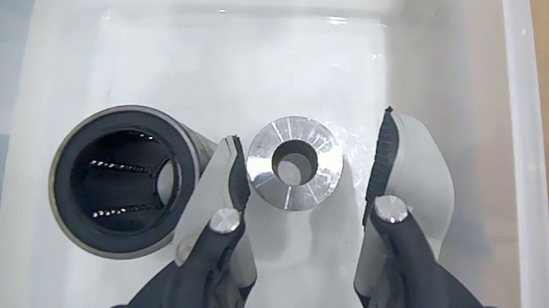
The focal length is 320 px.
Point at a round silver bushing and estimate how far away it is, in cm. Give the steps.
Location: (294, 165)
Edge pixels: (261, 196), (328, 130)
Apparent span = √((328 - 261)² + (196 - 130)²) = 94 px
True span ≈ 3.8 cm
Depth = focal length × true span / apparent span = 320 × 3.8 / 94 = 12.9 cm
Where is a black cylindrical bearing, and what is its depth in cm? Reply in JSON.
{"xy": [126, 172], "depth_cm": 13.6}
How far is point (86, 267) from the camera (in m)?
0.164
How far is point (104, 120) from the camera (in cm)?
11.0
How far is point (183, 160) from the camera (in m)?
0.108
